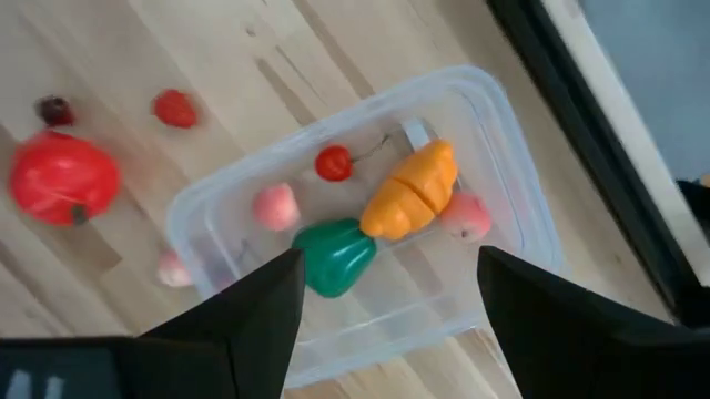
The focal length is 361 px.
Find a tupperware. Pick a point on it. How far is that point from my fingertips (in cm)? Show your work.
Where the fingertips would meet: at (397, 260), depth: about 10.9 cm
Tupperware: at (405, 291), depth: about 27.2 cm
Ahead = object depth - fingertip depth = 27.2 - 10.9 = 16.3 cm
Right of the fingertips: about 2.2 cm
Down from the fingertips: about 5.1 cm
Total distance = sqrt(ahead^2 + right^2 + down^2) = sqrt(16.3^2 + 2.2^2 + 5.1^2) = 17.2 cm
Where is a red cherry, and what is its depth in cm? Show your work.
Pixel: (332, 163)
Edge pixels: (314, 162), (352, 162)
Size in the image = 352 - 314 = 38 px
Actual size: about 2.4 cm
Depth = focal length * actual size / size in the image = 361 * 2.4 / 38 = 22.8 cm
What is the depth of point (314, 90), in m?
0.24
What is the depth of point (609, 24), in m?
0.22
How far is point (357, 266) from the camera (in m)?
0.23
